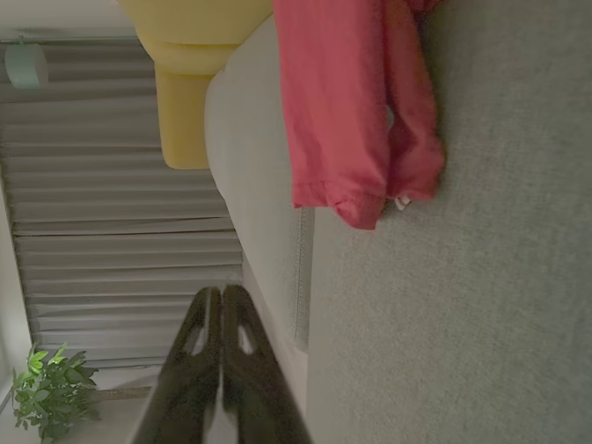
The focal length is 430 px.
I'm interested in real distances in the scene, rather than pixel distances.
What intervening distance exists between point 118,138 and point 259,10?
9.359ft

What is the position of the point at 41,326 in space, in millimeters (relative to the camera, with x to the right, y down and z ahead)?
(-2335, 957, 3615)

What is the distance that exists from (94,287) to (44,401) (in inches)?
43.38

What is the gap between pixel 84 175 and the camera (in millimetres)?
3395

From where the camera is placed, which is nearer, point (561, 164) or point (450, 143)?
point (561, 164)

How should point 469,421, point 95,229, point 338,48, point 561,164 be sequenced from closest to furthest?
point 561,164, point 469,421, point 338,48, point 95,229

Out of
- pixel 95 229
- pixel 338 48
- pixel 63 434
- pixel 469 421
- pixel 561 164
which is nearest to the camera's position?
pixel 561 164

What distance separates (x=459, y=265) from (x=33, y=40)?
3796 mm

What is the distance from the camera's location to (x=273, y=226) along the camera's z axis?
27.43 inches

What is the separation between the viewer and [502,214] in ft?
0.548

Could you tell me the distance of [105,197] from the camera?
3477 mm

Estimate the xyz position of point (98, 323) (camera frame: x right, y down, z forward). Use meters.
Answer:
(-1.817, 0.933, 3.733)

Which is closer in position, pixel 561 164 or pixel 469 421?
pixel 561 164

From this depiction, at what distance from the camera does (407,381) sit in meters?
0.222

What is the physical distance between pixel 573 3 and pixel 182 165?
292.9 centimetres

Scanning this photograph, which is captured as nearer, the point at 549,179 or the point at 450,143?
the point at 549,179

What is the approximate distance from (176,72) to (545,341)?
265.5 centimetres

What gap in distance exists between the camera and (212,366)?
7.5 cm

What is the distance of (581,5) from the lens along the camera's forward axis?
5.54 inches

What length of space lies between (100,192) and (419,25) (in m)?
3.652

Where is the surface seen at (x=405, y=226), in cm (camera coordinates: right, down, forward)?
(5.3, 0.3, 22.7)

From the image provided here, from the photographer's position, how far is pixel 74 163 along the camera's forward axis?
10.999 feet

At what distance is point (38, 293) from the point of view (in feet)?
11.605
